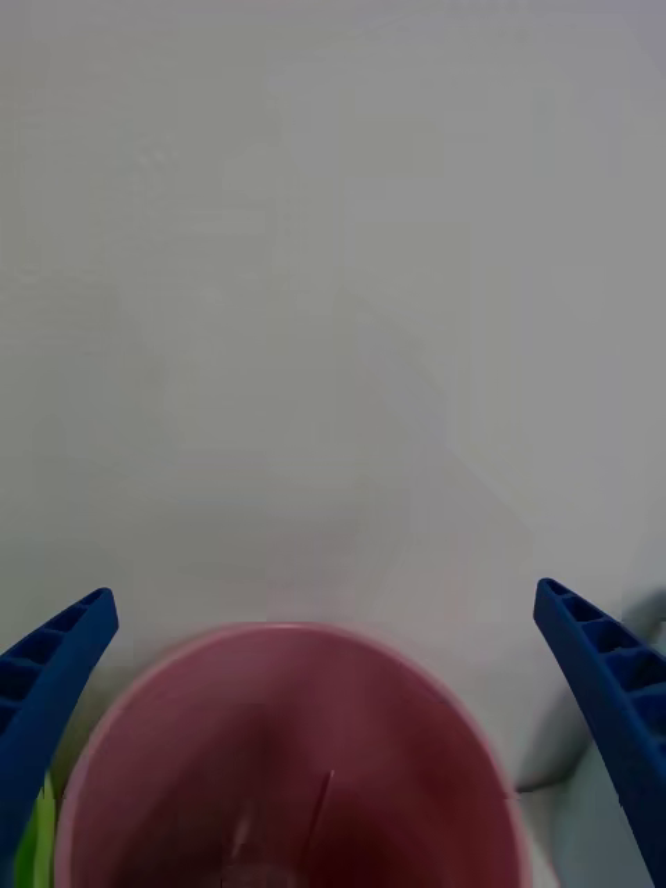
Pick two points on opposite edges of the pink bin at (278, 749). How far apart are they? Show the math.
Actual size ≈ 16.0 cm
Opposite edges: (82, 756), (490, 756)
Size in pixels = 490 − 82 = 408 px
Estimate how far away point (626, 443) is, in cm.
27.7
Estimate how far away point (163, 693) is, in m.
0.24
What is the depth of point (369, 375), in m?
0.22
